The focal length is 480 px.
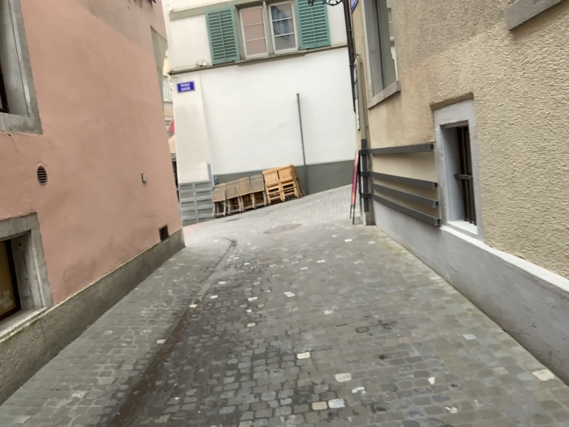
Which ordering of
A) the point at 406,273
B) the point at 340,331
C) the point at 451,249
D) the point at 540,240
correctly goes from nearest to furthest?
the point at 540,240 < the point at 340,331 < the point at 451,249 < the point at 406,273

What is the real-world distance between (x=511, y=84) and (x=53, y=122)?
3881 mm

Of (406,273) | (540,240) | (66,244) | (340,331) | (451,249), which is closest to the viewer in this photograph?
(540,240)

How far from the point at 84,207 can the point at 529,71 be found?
13.6 ft

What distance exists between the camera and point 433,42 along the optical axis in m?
4.08

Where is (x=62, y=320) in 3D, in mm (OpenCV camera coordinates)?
(-1871, 917, 4105)

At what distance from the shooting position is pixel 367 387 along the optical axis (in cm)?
285

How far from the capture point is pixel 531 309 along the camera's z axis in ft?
9.14

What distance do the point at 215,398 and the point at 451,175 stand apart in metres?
2.78

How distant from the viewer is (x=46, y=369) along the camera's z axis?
12.0 feet

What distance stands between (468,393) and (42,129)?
3.88 m

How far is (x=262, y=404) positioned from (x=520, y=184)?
2.03 m

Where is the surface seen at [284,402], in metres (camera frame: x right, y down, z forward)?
(0.03, 1.11, 2.81)

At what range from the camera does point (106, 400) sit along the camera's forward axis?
3.16 meters

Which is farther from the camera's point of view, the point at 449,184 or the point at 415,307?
the point at 449,184

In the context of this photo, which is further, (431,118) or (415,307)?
(431,118)

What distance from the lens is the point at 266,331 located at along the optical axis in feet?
13.1

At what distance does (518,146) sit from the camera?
2.86m

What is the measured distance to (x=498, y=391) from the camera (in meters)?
2.59

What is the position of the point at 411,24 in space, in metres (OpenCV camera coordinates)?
(1.29, -1.85, 4.66)

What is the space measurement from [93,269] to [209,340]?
1.66m

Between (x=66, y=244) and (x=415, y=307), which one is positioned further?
(x=66, y=244)

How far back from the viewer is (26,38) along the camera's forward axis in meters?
4.07
